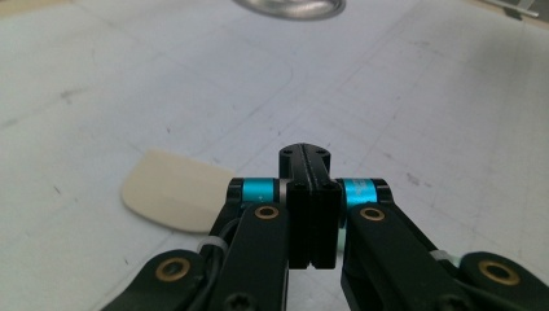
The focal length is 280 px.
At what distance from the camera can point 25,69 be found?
20.0 cm

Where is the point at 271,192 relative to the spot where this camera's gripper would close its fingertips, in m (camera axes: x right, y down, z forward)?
(-0.010, 0.002, -0.041)

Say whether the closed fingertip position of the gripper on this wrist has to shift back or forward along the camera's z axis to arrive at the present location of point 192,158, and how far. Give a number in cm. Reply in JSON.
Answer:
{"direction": "forward", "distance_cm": 5.3}

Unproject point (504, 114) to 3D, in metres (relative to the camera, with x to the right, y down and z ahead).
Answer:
(0.193, -0.035, 0.235)

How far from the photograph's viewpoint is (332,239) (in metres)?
0.071

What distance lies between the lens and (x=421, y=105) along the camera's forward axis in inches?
9.03

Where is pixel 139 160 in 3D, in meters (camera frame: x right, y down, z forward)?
(-0.078, 0.003, 0.161)

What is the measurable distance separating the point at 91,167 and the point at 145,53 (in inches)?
4.62

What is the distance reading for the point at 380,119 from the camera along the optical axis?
211 millimetres

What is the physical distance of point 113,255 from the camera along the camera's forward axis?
0.413ft

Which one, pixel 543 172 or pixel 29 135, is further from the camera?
pixel 543 172

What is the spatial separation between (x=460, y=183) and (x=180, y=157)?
17.6 centimetres

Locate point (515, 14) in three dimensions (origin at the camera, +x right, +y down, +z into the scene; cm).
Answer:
(36.8, -21.5, 42.7)

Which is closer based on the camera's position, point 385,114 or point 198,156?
point 198,156

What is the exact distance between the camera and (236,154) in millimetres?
172

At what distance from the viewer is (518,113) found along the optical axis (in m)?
0.239

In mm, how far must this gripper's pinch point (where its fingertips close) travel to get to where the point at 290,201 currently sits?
45

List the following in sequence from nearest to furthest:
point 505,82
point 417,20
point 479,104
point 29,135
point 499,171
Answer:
point 29,135, point 499,171, point 479,104, point 505,82, point 417,20

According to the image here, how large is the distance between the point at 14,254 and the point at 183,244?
2.78 inches

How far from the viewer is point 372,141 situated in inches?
7.64

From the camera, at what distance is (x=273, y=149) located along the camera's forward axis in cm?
17.9

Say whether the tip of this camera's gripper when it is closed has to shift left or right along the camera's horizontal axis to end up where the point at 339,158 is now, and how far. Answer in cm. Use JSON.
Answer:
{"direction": "right", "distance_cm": 3.2}

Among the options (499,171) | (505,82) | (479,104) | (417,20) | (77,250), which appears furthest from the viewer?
(417,20)

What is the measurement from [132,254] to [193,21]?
0.754ft

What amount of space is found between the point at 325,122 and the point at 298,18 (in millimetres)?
162

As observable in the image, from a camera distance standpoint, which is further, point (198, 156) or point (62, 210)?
point (198, 156)

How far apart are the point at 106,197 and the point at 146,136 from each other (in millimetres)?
45
